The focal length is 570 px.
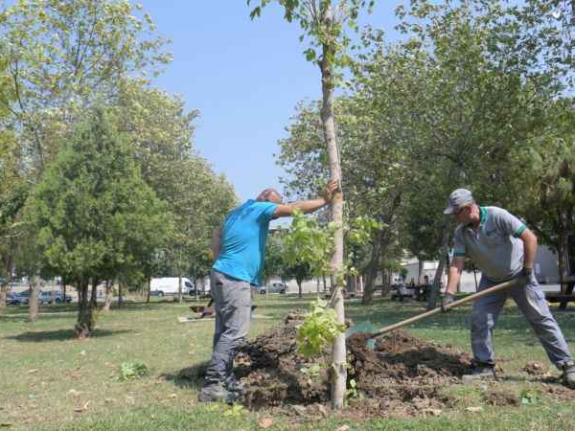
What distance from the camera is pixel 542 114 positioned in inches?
675

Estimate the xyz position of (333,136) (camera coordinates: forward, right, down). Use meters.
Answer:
(4.96, 0.40, -0.69)

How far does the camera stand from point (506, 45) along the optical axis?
16369 millimetres

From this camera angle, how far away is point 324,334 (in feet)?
14.4

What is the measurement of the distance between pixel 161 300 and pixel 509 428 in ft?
175

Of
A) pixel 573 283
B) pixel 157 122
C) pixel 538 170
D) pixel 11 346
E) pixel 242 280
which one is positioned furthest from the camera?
pixel 157 122

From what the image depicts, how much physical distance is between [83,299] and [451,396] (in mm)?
11025

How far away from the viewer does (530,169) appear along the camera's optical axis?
20.5 metres

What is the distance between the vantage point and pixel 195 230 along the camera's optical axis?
37979mm

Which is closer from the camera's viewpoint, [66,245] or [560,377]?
[560,377]

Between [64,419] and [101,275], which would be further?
[101,275]

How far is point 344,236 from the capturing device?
5.07m

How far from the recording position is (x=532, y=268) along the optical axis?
5.27 meters

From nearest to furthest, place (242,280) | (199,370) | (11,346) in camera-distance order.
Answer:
1. (242,280)
2. (199,370)
3. (11,346)

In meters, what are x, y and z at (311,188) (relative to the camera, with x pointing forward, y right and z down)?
(28.36, 1.22, -1.36)

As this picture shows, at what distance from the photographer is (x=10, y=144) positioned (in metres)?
21.8

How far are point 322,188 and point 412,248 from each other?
109 ft

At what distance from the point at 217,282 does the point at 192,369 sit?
6.85 ft

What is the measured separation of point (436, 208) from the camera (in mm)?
18838

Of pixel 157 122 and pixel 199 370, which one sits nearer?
pixel 199 370

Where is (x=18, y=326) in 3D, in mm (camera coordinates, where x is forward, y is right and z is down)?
(18949, -8739, 3604)

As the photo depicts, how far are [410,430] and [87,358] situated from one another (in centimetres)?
655

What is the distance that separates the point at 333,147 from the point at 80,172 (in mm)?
9927
